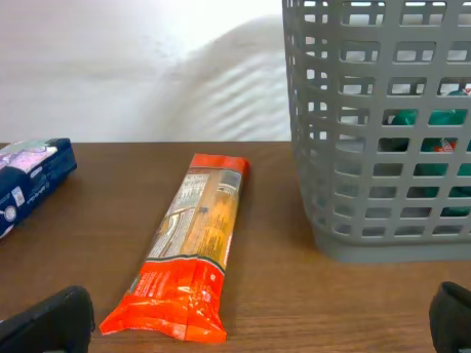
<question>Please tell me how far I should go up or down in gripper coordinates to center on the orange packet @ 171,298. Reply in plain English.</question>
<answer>Shift 125 mm down.</answer>
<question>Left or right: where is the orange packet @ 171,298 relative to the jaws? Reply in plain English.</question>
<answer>Left, judging by the image.</answer>
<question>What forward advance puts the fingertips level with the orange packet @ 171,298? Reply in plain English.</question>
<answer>The orange packet @ 171,298 is 128 mm ahead.</answer>
